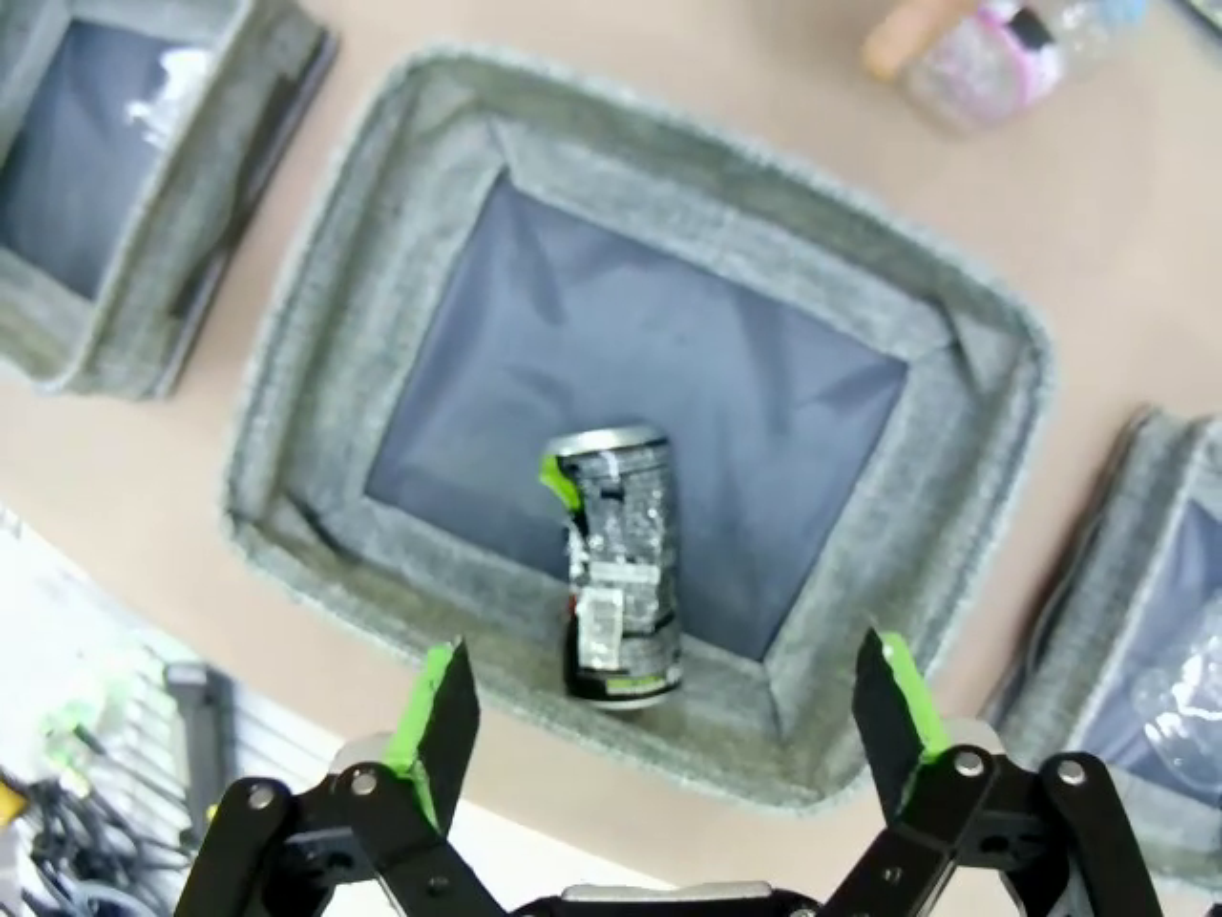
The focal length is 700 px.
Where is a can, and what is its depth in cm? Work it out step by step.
Location: (615, 562)
Opposite edges: (603, 428), (629, 710)
Apparent span = √((629 − 603)² + (710 − 428)²) = 283 px
Real span ≈ 11.1 cm
Distance from the camera = focal length × real span / apparent span = 700 × 11.1 / 283 = 27.5 cm
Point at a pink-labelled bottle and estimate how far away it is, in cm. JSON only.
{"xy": [993, 46], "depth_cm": 23.5}
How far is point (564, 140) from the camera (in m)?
0.28
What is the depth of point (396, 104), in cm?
23.5
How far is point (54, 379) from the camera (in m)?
0.24
